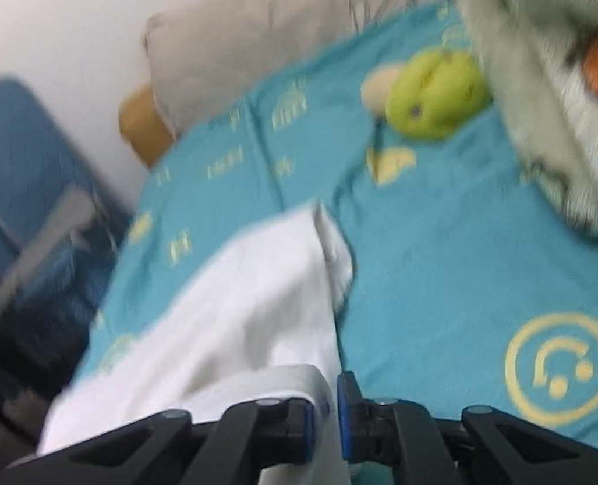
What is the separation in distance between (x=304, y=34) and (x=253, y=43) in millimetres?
122

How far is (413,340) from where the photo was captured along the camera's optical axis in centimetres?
28.6

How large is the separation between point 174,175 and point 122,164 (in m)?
0.522

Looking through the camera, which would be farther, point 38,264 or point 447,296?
point 38,264

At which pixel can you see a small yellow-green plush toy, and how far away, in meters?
[433, 92], 0.449 meters

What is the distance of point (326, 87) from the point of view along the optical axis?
2.569ft

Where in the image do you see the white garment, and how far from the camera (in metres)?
[255, 297], 0.335 metres

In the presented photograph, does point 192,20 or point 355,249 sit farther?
point 192,20

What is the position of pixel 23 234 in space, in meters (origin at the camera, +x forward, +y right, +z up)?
(1.278, -0.953, 0.048)

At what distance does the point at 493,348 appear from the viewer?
0.248 m

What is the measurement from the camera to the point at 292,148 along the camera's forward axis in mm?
649

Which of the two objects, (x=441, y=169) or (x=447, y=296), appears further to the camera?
(x=441, y=169)

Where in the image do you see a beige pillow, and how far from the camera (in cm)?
(268, 35), 93.7 cm

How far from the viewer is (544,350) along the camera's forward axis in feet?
0.745

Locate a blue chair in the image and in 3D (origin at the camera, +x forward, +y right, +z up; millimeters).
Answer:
(0,163), at (1164, -982, 281)

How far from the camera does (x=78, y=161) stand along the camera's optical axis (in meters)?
1.253

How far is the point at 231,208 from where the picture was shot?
610 millimetres

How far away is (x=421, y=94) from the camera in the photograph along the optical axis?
45.6 cm

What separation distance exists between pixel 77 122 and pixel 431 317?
1293 millimetres

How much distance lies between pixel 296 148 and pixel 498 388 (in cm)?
48.9

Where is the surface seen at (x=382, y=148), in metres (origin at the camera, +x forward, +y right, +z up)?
(0.515, 0.100, 0.117)
